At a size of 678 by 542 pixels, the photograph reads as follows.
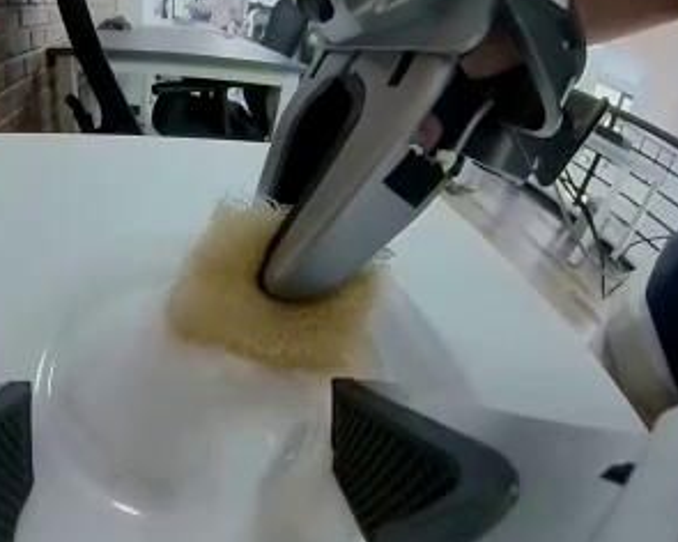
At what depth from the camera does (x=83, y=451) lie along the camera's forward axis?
3.29 inches

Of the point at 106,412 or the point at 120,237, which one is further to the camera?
the point at 120,237

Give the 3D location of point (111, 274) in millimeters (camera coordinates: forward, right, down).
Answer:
(140, -105, 4)

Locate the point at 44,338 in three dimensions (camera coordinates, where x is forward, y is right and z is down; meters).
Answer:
(0.102, -0.109, 0.032)

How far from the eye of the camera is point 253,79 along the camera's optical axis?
3.028 feet

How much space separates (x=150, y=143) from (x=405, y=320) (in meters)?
0.245

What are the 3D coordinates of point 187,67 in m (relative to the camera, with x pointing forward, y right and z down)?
(0.816, -0.391, -0.583)

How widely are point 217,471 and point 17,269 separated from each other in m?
0.130

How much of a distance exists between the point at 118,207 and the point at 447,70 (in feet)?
0.612

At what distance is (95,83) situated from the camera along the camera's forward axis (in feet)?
1.315

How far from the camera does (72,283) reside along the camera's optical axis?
0.126 meters

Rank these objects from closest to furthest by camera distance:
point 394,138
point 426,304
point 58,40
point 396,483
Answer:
point 396,483, point 394,138, point 426,304, point 58,40

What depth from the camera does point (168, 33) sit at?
1244 mm

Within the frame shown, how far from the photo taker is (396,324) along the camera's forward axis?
7.30 inches

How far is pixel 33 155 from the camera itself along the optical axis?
189 millimetres

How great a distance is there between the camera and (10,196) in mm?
148

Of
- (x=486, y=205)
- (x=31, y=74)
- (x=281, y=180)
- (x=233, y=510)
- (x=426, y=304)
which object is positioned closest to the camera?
(x=233, y=510)

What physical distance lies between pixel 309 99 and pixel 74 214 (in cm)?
14.9

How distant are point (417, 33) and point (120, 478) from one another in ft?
0.599

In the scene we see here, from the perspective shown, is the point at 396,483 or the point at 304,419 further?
the point at 304,419

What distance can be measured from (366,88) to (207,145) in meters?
0.203

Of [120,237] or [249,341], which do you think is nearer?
[249,341]

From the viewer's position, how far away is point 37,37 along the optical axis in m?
0.522
